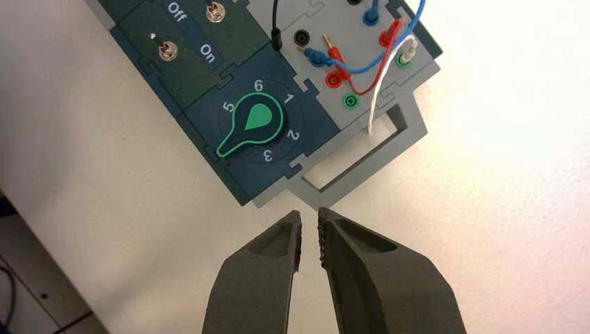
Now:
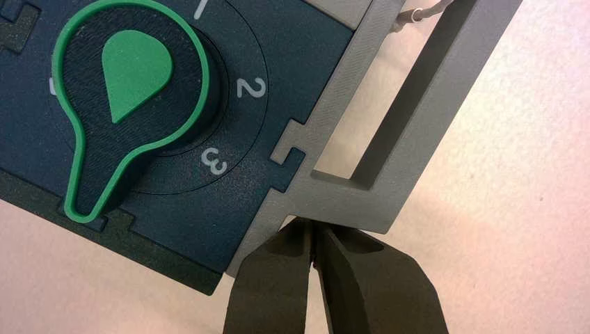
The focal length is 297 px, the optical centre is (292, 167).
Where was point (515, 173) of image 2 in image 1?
[564, 214]
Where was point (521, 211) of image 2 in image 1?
[560, 238]
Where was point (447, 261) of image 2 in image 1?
[503, 249]
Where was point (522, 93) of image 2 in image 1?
[585, 169]
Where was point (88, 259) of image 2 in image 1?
hidden
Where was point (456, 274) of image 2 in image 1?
[505, 260]
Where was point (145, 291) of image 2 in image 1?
hidden
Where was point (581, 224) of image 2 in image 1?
out of view
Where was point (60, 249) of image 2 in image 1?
hidden
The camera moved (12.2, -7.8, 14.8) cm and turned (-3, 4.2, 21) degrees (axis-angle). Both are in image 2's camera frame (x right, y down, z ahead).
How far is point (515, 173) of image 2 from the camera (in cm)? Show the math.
Same point in image 1: (564, 214)
Lens distortion: small
Without the rotation = (564, 214) rotated by (3, -4.2, -21) degrees = (523, 106)
Disparity in y = 106 - 173 = -67 px
Pixels from centre = 106 - 167 = -61 px
Depth = (focal length × move down - pixels from centre × move ahead) / disparity = (297 × (-7.8) - (-61) × 14.8) / (-67) = (-2316.6 - (-902.8)) / (-67) = -1413.8 / (-67) = 21.1 cm
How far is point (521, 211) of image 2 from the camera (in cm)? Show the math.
Same point in image 1: (560, 238)
Lens distortion: small
Without the rotation = (560, 238) rotated by (3, -4.2, -21) degrees = (527, 128)
Disparity in y = 128 - 211 = -83 px
Pixels from centre = 128 - 167 = -39 px
Depth = (focal length × move down - pixels from centre × move ahead) / disparity = (297 × (-7.8) - (-39) × 14.8) / (-83) = (-2316.6 - (-577.2)) / (-83) = -1739.4 / (-83) = 21.0 cm
